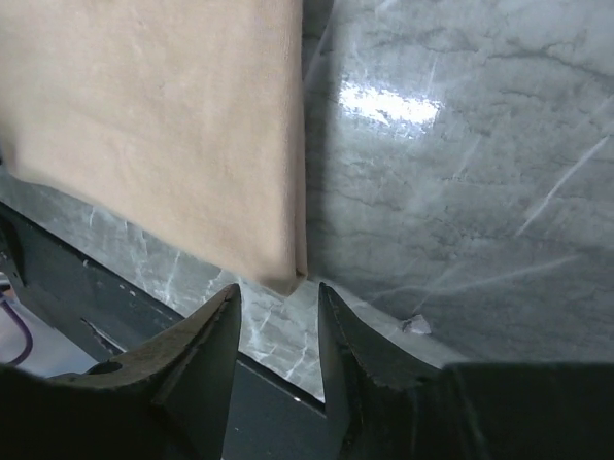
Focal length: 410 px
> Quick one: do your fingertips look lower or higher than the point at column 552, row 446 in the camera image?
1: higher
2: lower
1
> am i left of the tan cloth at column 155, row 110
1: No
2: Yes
1
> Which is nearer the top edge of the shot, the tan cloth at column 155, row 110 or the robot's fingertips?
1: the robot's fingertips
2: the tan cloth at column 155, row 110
2
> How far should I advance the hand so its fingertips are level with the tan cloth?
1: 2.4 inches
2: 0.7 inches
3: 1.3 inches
1
